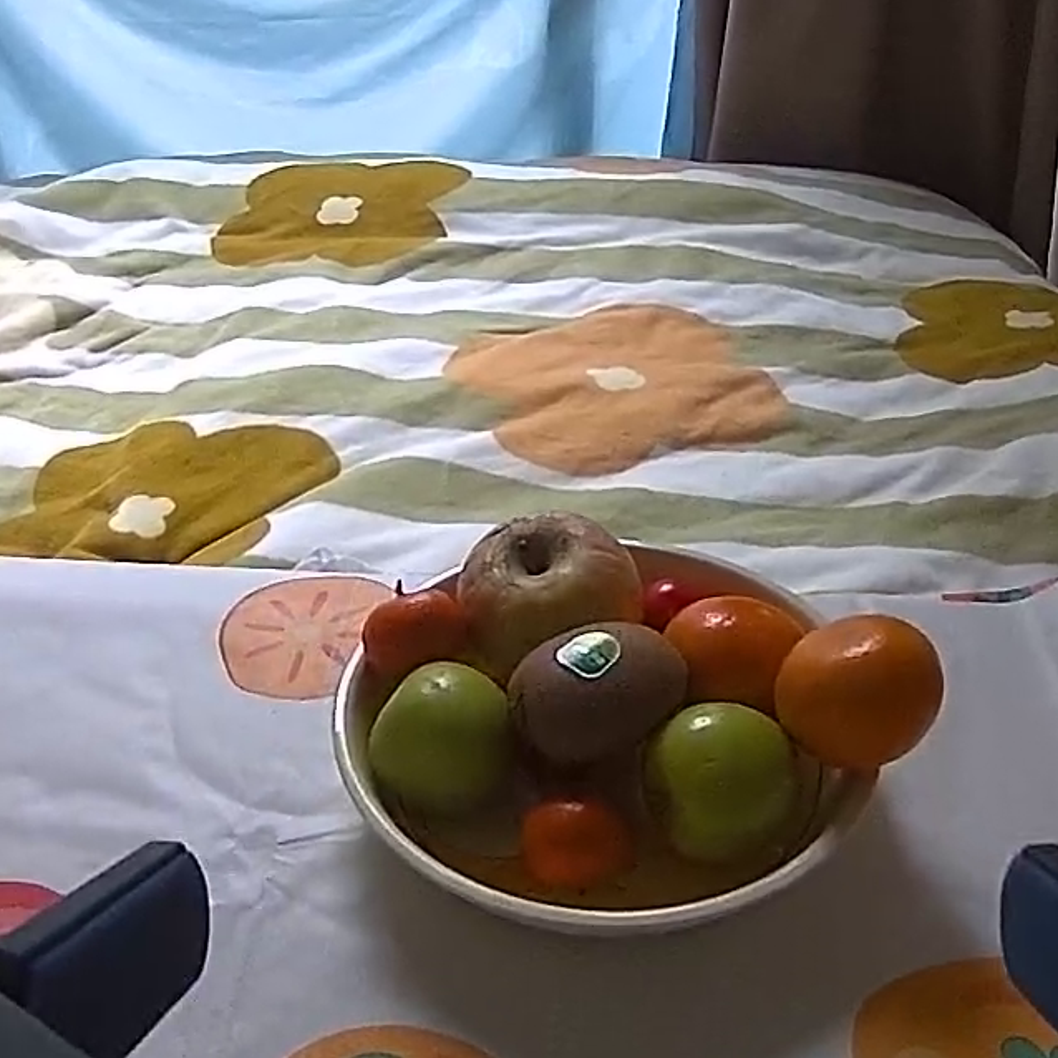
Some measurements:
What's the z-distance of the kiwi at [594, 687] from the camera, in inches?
About 16.2 in
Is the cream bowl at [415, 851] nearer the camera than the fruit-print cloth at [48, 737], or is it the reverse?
The cream bowl
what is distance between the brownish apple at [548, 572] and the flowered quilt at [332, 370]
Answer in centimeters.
About 65.9 cm
